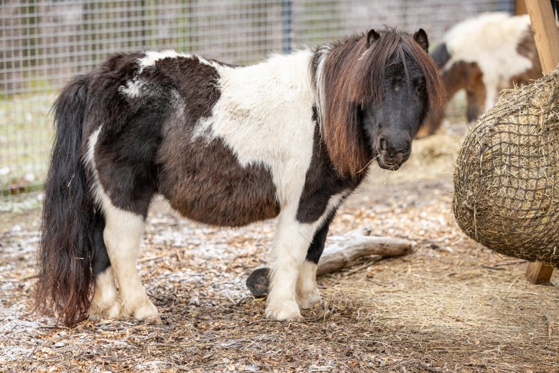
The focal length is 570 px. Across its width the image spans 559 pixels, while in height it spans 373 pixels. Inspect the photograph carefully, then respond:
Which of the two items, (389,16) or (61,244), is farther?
(389,16)

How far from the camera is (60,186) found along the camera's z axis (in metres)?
3.70

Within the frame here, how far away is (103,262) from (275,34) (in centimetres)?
551

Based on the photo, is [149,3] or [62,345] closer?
[62,345]

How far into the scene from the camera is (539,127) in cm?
313

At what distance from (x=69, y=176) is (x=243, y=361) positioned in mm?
1657

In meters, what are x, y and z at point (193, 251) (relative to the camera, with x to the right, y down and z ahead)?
(-0.81, 0.62, 5.33)

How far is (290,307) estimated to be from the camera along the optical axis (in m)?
3.86

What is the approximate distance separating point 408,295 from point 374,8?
6954mm

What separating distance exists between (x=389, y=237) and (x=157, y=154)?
258 centimetres

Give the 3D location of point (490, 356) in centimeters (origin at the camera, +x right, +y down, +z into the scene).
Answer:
(125, 100, 334)

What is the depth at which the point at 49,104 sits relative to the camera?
8320 mm

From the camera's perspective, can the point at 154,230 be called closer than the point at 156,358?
No

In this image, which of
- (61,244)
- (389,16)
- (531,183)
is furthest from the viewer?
(389,16)

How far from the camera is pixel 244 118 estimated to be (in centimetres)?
374

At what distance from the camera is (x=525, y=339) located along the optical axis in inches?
141

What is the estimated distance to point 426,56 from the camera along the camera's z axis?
11.4ft

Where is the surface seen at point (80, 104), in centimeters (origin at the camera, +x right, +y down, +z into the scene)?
(-130, -54, 371)

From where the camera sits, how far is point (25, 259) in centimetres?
518

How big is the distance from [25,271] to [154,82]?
229cm

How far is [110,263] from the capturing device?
385cm

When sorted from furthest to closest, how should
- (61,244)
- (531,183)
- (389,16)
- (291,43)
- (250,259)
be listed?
(389,16) > (291,43) > (250,259) > (61,244) > (531,183)

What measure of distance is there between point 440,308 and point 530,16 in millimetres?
2137
